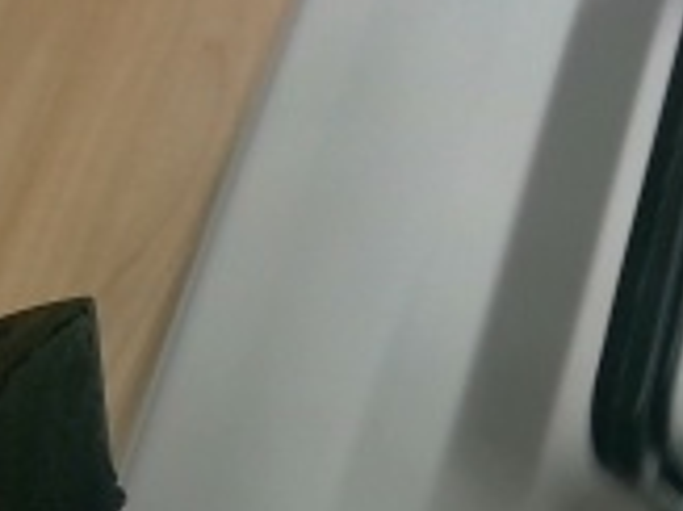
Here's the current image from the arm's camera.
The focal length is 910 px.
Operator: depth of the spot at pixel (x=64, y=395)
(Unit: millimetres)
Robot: The depth is 87 millimetres.
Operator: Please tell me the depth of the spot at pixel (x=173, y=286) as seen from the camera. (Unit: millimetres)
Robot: Maybe 311 millimetres.
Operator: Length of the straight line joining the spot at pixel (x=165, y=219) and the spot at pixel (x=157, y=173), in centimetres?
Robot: It's about 1.7 centimetres.
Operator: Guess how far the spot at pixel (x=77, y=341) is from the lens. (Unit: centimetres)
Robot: Roughly 9.0 centimetres from the viewpoint.
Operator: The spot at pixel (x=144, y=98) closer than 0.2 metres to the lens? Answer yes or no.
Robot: No
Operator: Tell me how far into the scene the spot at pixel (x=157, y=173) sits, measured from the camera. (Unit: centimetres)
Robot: The depth is 32.4 centimetres.
